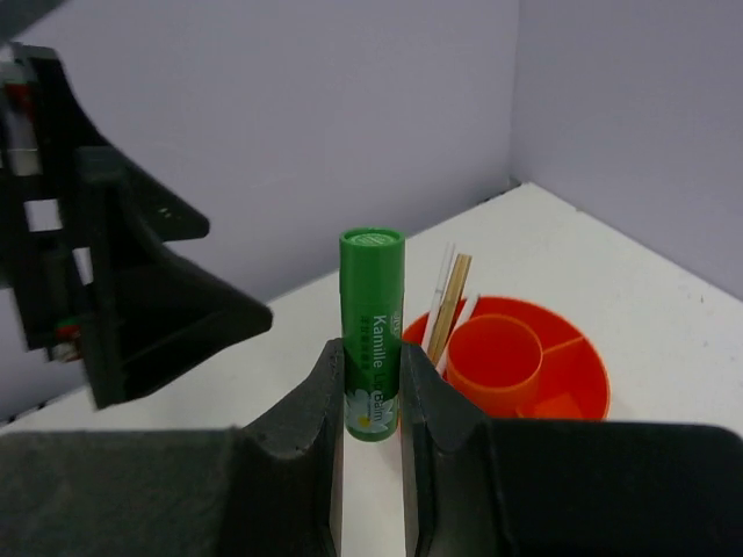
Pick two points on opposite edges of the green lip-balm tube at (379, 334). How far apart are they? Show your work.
Physical size: about 1.7 cm
Edge pixels: (343, 334), (401, 334)
Apparent size = 401 - 343 = 58 px
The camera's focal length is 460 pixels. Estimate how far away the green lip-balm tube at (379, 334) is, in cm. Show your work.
Depth = focal length * physical size / apparent size = 460 * 1.7 / 58 = 13.5 cm
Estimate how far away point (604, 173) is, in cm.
53.1
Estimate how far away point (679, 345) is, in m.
0.419
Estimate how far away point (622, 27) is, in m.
0.442
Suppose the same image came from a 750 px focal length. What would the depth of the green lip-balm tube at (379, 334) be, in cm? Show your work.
Depth = focal length * physical size / apparent size = 750 * 1.7 / 58 = 22.0 cm
